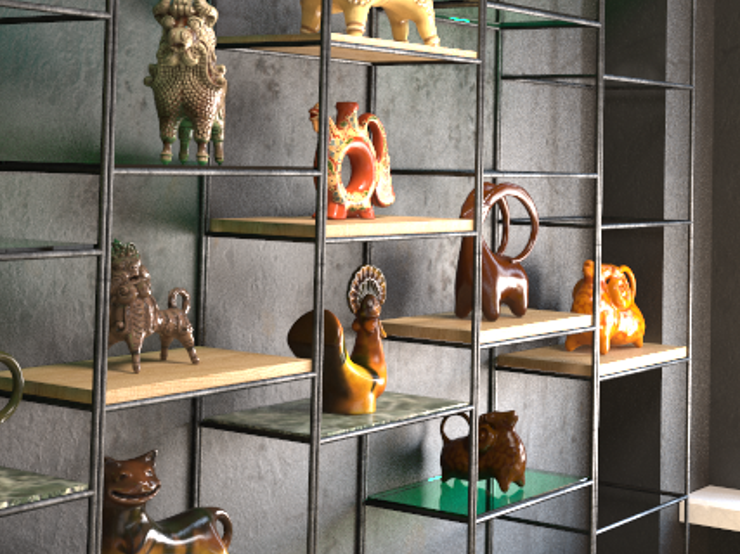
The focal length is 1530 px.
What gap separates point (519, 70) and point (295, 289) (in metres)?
0.95

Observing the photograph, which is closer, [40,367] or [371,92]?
[40,367]

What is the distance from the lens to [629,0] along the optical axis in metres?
3.89

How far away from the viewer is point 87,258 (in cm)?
254

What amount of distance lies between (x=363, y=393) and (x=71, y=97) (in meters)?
0.78

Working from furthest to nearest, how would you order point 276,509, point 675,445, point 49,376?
1. point 675,445
2. point 276,509
3. point 49,376

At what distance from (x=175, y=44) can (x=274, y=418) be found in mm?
772

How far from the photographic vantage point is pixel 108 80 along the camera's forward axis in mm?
2176

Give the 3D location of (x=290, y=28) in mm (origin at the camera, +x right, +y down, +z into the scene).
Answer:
(-154, -476, 2916)

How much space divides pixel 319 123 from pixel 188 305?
1.22ft

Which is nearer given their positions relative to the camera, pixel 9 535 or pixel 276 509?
pixel 9 535

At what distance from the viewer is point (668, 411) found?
395 cm

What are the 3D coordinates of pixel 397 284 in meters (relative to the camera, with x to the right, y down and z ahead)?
(0.06, 0.01, 3.26)

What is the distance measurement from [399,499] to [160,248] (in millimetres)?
832

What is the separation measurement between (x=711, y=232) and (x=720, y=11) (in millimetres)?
598

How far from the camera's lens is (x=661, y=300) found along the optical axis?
3.90m

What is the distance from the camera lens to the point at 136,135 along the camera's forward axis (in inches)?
103

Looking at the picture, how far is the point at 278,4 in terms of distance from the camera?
2.88 m

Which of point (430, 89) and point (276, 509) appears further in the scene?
point (430, 89)

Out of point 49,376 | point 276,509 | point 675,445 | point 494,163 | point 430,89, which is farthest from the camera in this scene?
point 675,445

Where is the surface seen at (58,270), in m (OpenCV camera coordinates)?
(-0.50, -0.01, 2.49)

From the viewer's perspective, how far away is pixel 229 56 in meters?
2.78

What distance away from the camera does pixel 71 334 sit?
2.53m
